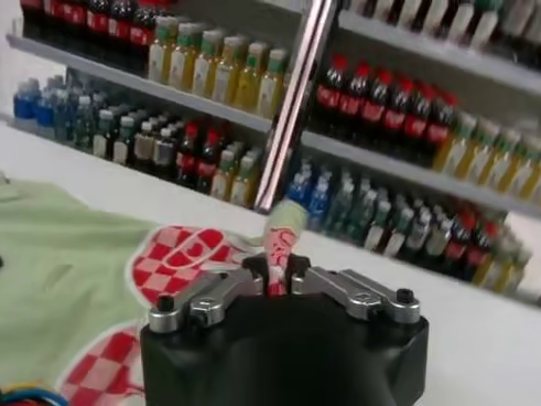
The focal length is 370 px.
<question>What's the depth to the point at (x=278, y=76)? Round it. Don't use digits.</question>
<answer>one hundred twelve centimetres</answer>
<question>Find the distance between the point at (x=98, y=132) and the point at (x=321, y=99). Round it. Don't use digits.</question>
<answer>seventy-six centimetres</answer>
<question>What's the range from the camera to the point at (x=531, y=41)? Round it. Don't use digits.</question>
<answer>one hundred one centimetres</answer>
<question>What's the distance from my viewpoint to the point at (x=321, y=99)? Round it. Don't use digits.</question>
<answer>one hundred eleven centimetres</answer>
